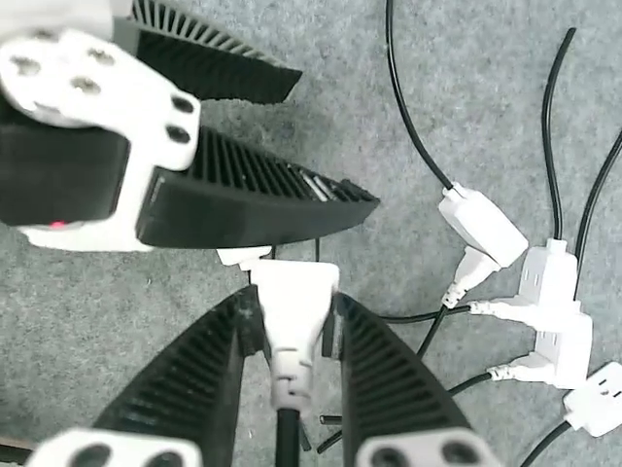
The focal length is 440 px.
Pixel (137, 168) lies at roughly 0.10 meters from the camera.
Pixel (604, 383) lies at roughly 0.31 meters from the camera.
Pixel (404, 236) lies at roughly 0.27 meters from the camera.
